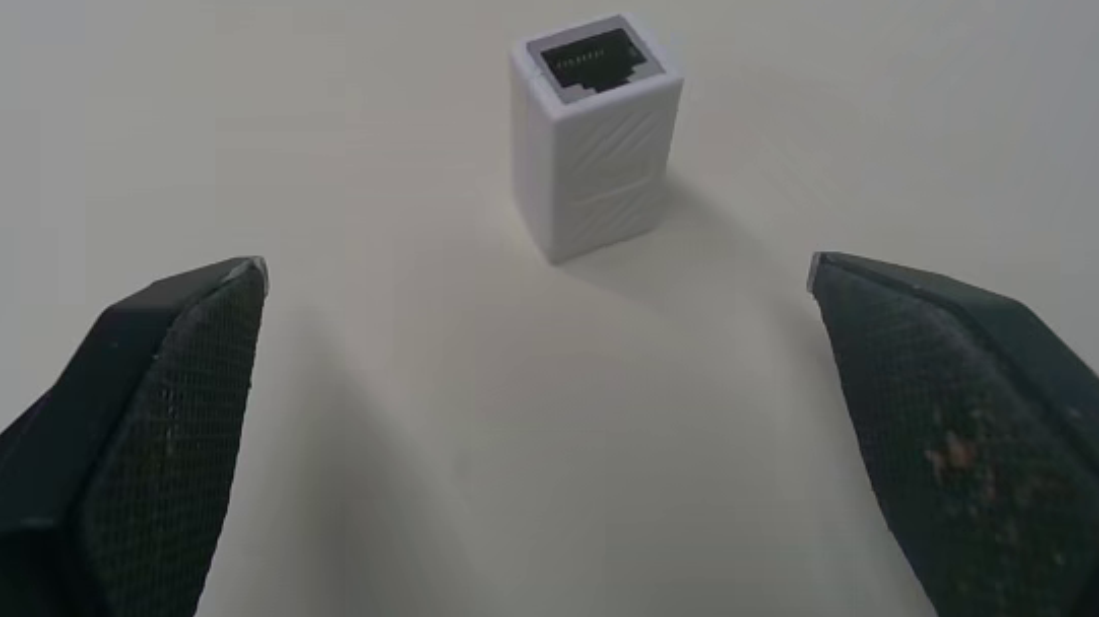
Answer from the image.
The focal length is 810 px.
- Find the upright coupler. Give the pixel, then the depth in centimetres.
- x=596, y=134, 10.5cm
